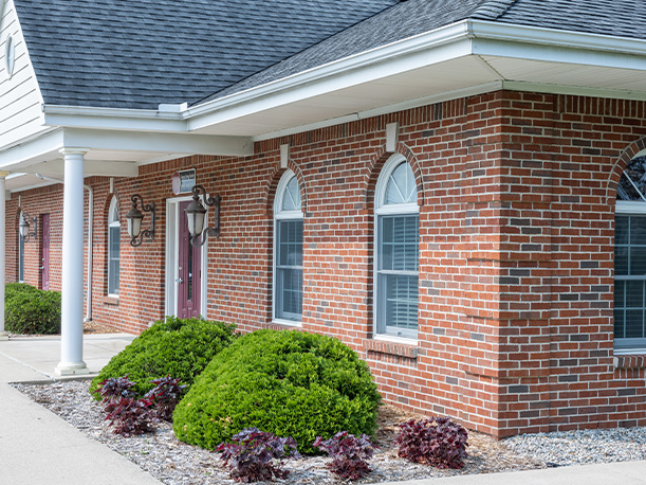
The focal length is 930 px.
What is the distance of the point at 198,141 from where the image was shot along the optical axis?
38.4 feet

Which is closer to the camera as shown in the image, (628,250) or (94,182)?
(628,250)

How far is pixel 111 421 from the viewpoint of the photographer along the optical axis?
26.4ft

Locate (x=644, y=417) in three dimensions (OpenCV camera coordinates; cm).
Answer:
(292, 159, 850)

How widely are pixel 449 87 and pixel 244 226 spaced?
190 inches

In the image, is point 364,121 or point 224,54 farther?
point 224,54

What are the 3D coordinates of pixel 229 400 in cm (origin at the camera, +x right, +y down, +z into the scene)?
(-72, 122, 713)

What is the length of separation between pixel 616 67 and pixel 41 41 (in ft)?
25.2

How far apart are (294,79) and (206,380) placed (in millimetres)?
2931

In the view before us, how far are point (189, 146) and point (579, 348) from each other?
5.69m

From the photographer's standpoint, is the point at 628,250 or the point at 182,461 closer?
the point at 182,461

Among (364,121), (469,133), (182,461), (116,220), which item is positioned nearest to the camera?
(182,461)

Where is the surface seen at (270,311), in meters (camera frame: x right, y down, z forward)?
(-0.67, 0.88, 11.78)

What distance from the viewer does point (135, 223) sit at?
1507 centimetres

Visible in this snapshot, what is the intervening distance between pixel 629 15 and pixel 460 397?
12.0 ft

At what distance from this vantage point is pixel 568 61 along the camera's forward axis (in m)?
6.86

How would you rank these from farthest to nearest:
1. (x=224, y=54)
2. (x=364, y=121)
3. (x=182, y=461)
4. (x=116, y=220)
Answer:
(x=116, y=220) → (x=224, y=54) → (x=364, y=121) → (x=182, y=461)

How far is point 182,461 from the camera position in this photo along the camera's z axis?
6891mm

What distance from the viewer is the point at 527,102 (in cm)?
792

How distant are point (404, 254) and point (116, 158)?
699cm

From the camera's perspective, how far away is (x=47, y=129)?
1147 cm

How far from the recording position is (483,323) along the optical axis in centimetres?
796

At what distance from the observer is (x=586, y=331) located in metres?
8.16
